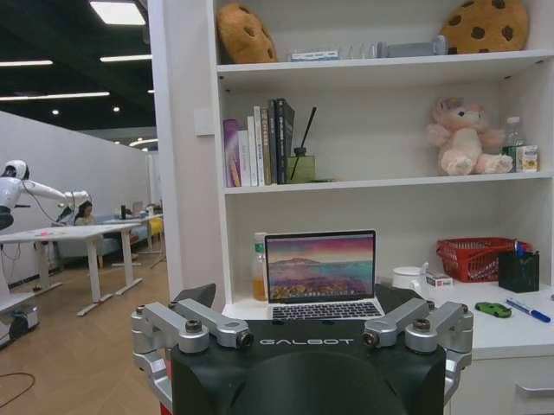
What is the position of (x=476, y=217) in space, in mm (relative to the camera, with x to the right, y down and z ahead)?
(726, 18, 1243)

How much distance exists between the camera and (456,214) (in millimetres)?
1241

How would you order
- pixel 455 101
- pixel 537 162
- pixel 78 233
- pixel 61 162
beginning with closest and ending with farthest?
pixel 537 162, pixel 455 101, pixel 78 233, pixel 61 162

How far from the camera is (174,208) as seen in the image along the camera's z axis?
4.049 ft

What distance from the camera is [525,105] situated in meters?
1.09

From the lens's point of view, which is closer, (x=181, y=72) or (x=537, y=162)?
(x=537, y=162)

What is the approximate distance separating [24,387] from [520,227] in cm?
264.2

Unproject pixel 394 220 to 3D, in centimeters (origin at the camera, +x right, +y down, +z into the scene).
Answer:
(42.1, 2.8, 124.1)

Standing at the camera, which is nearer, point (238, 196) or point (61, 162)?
point (238, 196)

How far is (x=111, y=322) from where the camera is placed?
288.9 cm

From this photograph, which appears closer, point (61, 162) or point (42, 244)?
point (42, 244)

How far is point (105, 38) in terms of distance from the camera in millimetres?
5560

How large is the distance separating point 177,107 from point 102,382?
172.2cm

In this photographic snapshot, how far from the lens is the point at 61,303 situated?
136.66 inches

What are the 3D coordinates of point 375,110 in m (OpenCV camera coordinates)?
(0.343, -0.363, 1.207)

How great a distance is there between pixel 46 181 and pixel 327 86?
4696 mm

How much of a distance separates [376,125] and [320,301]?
2.146 ft

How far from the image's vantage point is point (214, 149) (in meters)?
1.22

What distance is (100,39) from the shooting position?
5555mm

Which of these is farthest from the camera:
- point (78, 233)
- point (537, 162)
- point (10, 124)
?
point (10, 124)

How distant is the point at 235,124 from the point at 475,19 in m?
0.84

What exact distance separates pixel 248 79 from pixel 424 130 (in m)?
0.65

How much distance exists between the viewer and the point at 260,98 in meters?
1.19
